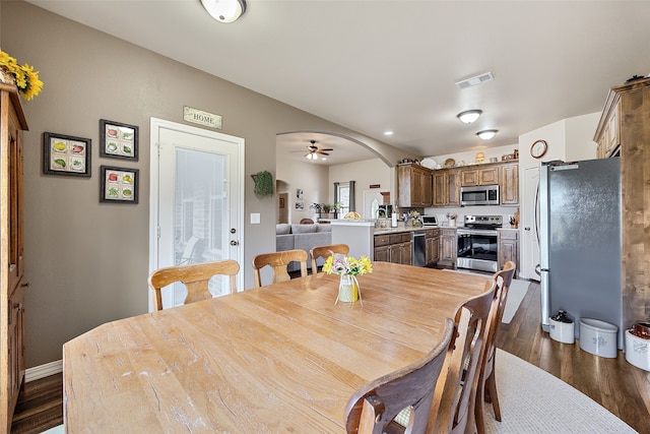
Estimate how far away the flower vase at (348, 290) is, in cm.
143.3
